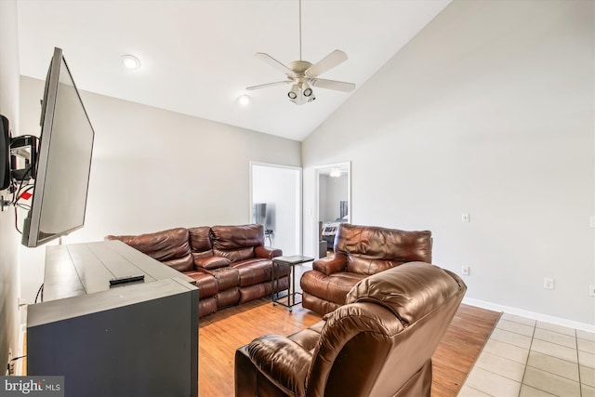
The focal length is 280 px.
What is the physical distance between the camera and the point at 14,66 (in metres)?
1.99

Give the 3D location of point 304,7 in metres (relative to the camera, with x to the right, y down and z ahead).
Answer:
(0.08, -2.07, 3.00)

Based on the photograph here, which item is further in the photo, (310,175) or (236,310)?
(310,175)

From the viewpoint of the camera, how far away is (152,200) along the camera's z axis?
375cm

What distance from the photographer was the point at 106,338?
2.05 feet

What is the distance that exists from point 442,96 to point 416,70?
596mm

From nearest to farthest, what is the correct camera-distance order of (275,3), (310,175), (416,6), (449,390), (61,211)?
(61,211) < (449,390) < (275,3) < (416,6) < (310,175)

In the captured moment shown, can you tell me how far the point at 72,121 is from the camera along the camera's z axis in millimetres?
1120

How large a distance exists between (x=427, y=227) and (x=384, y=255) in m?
1.11

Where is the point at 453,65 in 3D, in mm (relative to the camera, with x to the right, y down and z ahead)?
(2126, -1815, 3771)

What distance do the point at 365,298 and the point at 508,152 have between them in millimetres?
3444

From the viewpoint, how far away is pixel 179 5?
2592mm

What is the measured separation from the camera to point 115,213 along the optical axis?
342 cm

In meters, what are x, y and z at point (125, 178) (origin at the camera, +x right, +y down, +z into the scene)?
(-2.18, -0.25, 3.51)

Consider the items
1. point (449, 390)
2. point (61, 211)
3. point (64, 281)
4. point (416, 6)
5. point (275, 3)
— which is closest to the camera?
point (64, 281)

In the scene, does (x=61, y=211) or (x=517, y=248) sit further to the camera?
(x=517, y=248)

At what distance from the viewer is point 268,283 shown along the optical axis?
3.74m

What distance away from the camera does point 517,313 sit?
330 cm

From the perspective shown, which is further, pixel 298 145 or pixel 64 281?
pixel 298 145

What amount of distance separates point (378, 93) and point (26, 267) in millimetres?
5100

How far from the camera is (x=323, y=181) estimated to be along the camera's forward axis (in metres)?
8.82

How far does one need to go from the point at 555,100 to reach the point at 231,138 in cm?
429

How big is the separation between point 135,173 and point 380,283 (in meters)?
3.58
